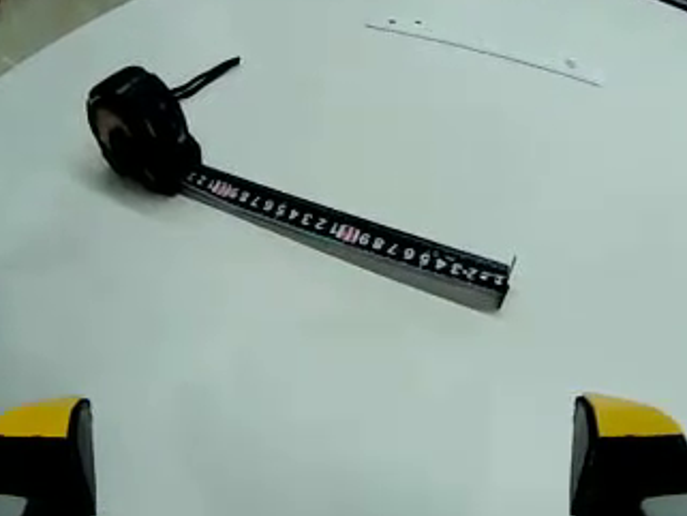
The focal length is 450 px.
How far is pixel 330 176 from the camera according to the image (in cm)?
33.2

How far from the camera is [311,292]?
0.876 feet

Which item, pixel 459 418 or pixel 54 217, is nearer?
pixel 459 418

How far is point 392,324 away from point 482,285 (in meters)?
0.056

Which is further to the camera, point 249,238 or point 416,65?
point 416,65

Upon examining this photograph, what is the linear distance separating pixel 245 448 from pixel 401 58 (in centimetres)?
41.6

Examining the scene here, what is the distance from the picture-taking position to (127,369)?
230 millimetres

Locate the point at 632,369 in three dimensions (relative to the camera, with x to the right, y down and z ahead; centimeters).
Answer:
(17.0, 7.3, 22.5)

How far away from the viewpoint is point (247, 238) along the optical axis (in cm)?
29.3

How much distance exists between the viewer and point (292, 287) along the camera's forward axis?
0.269m

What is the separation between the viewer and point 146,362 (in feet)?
0.767

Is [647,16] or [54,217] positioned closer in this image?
[54,217]

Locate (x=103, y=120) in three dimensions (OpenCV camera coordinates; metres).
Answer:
(-0.177, -0.095, 0.288)

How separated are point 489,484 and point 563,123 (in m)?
0.334

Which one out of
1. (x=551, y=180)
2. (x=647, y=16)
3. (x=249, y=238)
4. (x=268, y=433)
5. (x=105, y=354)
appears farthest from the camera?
(x=647, y=16)

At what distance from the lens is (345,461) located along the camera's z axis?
0.204m

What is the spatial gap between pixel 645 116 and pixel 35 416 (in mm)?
543

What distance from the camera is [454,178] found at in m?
0.331

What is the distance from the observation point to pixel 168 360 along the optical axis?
0.773 feet

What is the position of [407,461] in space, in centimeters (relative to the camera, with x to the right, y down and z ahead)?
(3.1, 10.0, 20.3)

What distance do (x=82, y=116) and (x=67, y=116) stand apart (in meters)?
0.022

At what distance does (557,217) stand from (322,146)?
0.630 feet

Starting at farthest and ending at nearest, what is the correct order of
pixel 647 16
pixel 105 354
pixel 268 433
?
pixel 647 16, pixel 105 354, pixel 268 433
